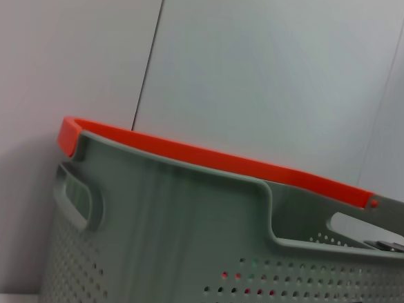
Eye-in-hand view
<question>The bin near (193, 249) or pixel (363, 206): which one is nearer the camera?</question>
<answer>The bin near (193, 249) is closer to the camera.</answer>
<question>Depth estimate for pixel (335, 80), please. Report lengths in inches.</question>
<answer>About 24.9 inches.</answer>
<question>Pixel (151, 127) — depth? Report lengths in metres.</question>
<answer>Close to 0.509 metres.</answer>
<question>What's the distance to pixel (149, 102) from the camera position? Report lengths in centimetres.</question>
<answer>Maybe 50.2 centimetres.</answer>
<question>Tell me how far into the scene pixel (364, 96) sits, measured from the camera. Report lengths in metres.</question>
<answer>It's 0.666 metres away.</answer>
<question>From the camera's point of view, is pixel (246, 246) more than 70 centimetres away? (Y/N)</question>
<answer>N.</answer>
